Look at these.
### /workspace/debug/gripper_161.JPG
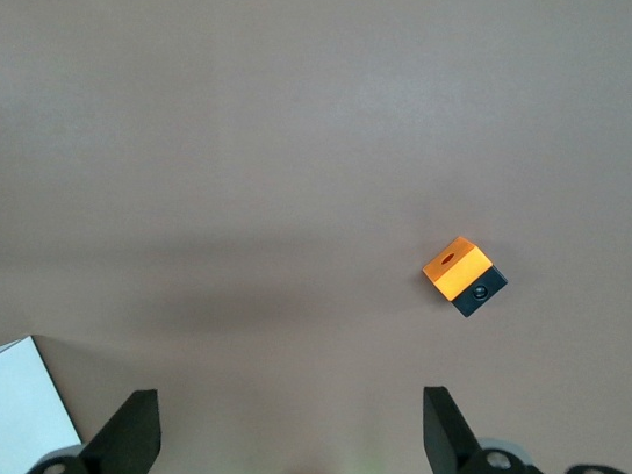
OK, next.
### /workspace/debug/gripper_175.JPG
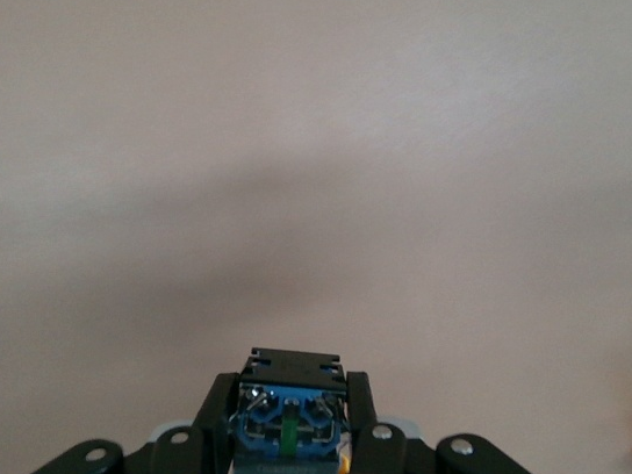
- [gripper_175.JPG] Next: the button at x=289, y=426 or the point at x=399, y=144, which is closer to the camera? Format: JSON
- {"result": "button at x=289, y=426"}
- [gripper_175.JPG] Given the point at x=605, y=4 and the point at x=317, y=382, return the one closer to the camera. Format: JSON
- {"result": "point at x=317, y=382"}
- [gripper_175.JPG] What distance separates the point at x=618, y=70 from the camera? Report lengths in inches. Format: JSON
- {"result_in": 13.9}
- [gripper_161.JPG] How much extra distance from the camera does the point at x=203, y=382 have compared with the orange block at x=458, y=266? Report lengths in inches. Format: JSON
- {"result_in": 4.6}
